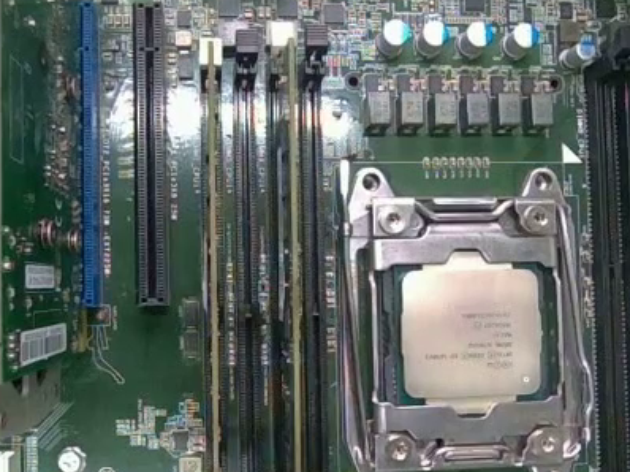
### distance from camera to the point at 429,230 (centimetres)? Roughly is fine. Tell me briefly.
Close to 20 centimeters.

### I need to know: is the point at 290,111 over 10 centimeters from the camera? Yes or no?
Yes

### Tell me the distance between the camera and the point at 250,181. I need it in centimetres. Roughly is fine. Tell me briefly.
Close to 19 centimeters.

### How far is the point at 103,119 from where the picture was taken (centimetres)? Roughly is fine. Answer in a sentence.
I'd say 19 centimeters.

### Camera-to-point at 211,192 range (centimetres)? Roughly is fine. Tell me briefly.
19 centimeters or so.

### For this image, determine the depth of the point at 219,216. I need it in centimetres. Roughly is fine. Tell me briefly.
19 centimeters or so.

### Quick one: depth of the point at 280,16 (centimetres)? Roughly is fine. Answer in a sentence.
The point at 280,16 sits about 20 centimeters away.

